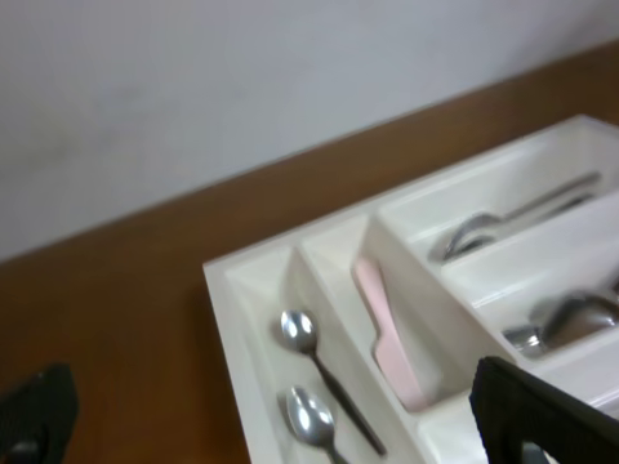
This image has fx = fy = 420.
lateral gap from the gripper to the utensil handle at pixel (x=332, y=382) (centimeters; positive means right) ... 4.3
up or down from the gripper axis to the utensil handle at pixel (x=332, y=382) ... down
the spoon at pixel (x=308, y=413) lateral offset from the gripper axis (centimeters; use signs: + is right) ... 2.2
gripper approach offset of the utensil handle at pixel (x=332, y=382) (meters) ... 0.172
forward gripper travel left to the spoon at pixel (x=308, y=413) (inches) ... 5.4
